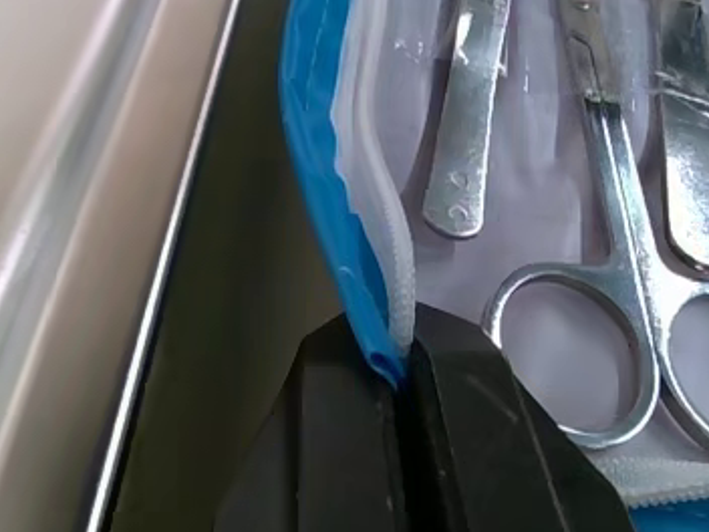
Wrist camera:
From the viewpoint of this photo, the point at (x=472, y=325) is 84 mm away.
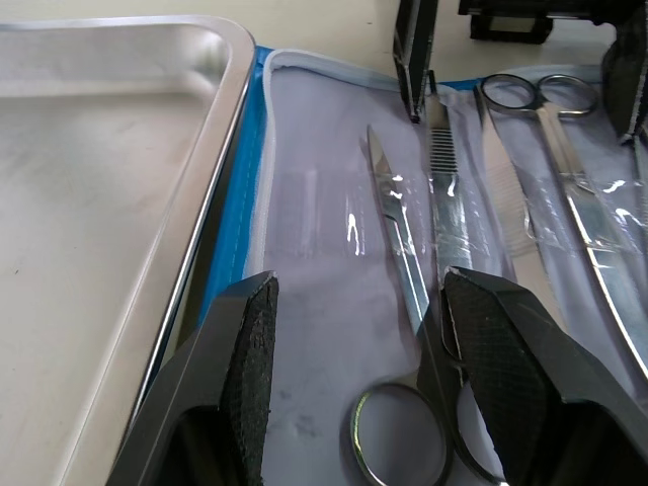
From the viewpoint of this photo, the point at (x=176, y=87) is 185 mm away.
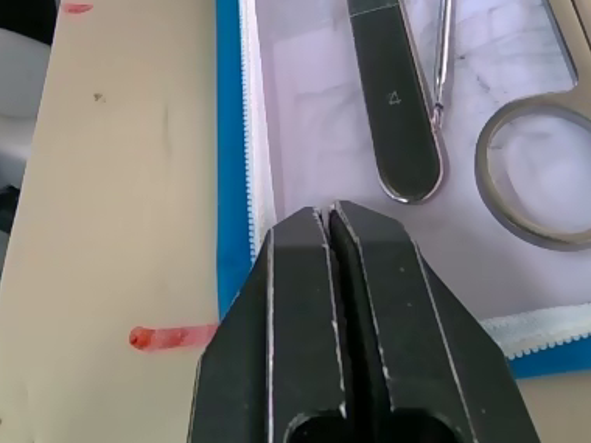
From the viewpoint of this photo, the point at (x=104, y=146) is 124 mm away.
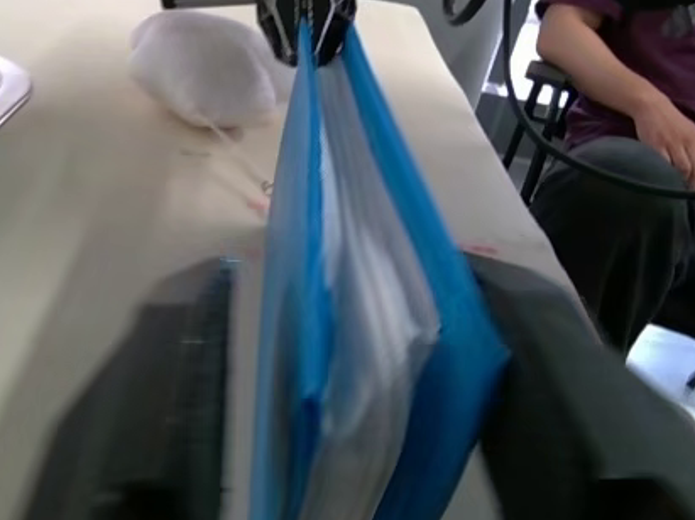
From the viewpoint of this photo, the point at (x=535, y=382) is 71 mm away.
